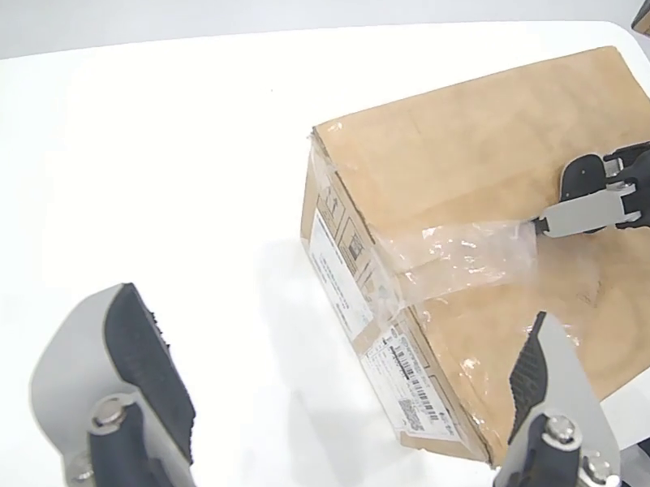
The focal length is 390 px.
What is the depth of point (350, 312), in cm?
33.0
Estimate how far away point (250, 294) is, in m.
0.379
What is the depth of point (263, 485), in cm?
32.9
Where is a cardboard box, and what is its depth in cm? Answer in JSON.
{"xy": [471, 158], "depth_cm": 26.0}
